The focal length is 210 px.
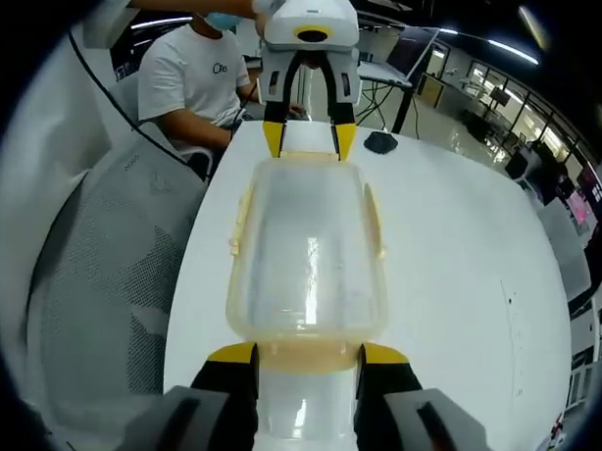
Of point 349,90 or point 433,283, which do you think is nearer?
point 349,90

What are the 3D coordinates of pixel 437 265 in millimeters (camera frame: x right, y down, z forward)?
(220, 60, 276)

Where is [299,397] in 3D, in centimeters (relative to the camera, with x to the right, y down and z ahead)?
(-0.3, 18.7, 16.8)

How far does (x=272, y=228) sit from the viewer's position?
20.3cm

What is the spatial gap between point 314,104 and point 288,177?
261.7 cm

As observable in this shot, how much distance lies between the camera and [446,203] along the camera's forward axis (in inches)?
14.38

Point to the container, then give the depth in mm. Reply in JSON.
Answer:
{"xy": [309, 253], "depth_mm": 191}

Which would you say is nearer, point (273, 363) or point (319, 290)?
point (273, 363)

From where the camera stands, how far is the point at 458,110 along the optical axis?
10.573 ft

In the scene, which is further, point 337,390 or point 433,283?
point 433,283

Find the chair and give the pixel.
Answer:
[98,287]

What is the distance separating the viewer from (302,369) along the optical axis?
0.330ft

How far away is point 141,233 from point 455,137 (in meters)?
3.994

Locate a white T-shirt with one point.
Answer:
(191, 72)

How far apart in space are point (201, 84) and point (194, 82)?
0.032m

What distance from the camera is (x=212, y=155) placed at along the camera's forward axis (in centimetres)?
55.5

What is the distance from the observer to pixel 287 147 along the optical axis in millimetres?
426

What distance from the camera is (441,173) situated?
435 millimetres

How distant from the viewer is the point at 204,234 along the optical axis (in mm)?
285

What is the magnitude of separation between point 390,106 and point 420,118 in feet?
1.980
